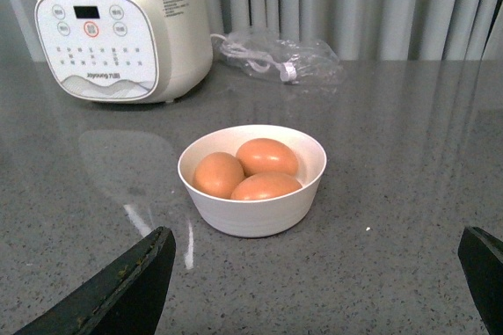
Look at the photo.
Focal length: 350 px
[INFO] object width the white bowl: 106 mm
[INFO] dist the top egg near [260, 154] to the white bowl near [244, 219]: 73 mm
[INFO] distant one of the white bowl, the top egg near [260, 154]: the top egg
